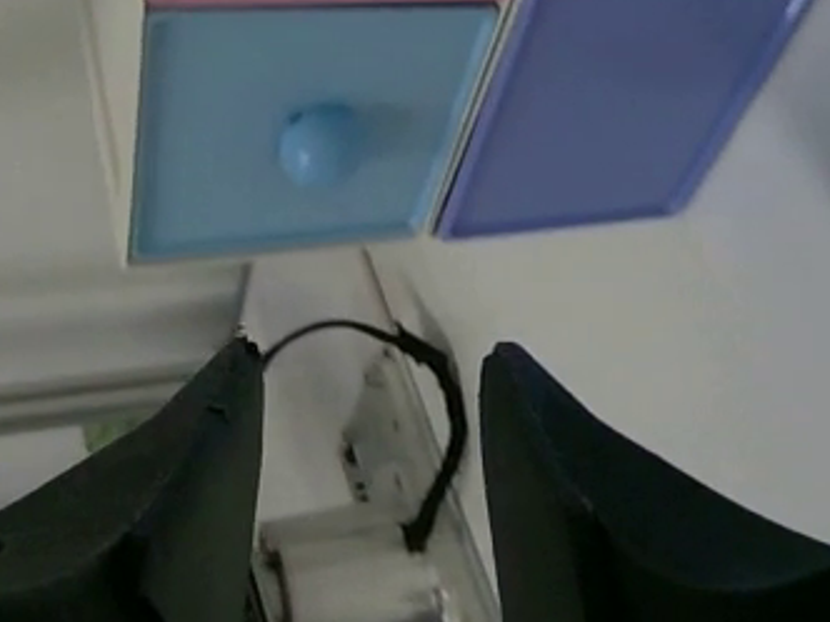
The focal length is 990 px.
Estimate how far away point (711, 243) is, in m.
0.278
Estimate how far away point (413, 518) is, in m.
0.466
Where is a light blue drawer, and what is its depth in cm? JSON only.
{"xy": [303, 126], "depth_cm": 21.5}
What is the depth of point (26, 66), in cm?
64.1
